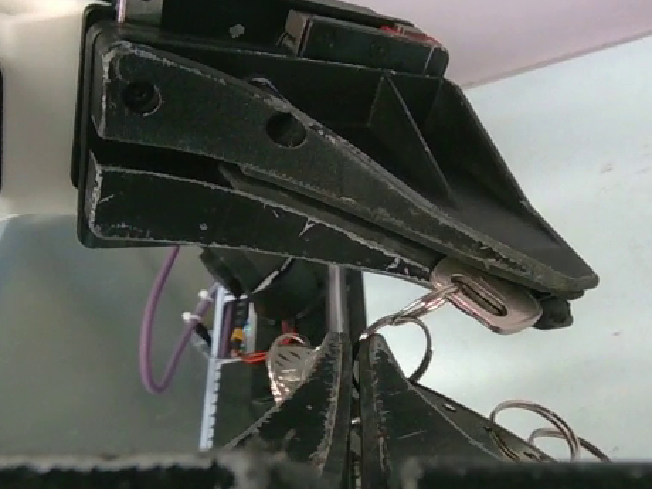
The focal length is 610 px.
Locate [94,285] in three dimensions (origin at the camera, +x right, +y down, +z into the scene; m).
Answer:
(-0.261, 0.047, 0.701)

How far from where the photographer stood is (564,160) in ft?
1.87

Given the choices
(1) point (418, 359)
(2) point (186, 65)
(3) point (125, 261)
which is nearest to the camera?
(2) point (186, 65)

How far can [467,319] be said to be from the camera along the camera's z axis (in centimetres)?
50.4

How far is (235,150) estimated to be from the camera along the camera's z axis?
146mm

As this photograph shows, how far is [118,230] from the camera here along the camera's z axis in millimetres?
156

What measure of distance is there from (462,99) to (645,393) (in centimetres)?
33.4

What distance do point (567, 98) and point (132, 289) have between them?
1.650ft

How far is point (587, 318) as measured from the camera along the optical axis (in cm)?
46.5

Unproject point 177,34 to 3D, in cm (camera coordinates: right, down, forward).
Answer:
(-3.5, -5.0, 14.9)

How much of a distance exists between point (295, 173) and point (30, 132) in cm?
6.8

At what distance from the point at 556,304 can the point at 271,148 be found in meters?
0.08

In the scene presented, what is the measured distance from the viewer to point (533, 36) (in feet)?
2.33

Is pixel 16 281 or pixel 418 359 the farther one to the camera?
pixel 16 281

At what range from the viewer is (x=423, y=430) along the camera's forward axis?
8.3 cm

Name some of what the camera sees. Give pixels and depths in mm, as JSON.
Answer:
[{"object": "small silver key", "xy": [484, 302], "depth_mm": 144}]

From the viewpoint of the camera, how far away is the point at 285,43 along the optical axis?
0.17 m

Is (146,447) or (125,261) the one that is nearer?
(146,447)
